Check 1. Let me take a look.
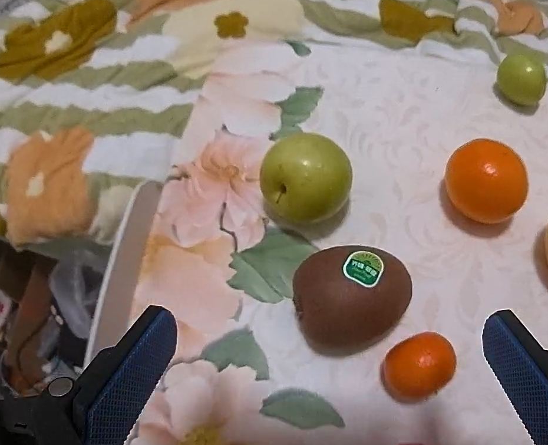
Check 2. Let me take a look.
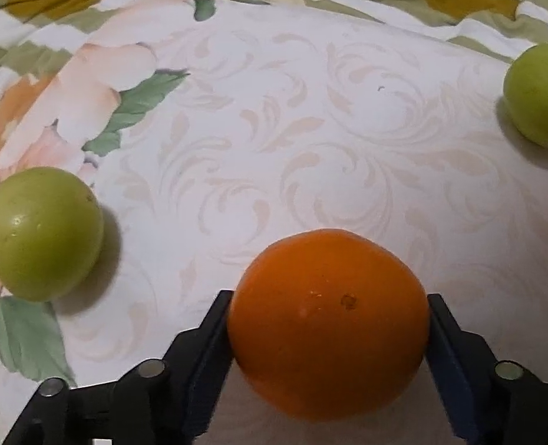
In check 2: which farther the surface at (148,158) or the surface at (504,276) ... the surface at (148,158)
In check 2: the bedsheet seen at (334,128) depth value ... 16.3 cm
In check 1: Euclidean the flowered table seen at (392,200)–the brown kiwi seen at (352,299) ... 9.7 cm
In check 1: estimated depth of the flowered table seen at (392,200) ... 23.5 cm
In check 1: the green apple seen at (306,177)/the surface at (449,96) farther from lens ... the surface at (449,96)
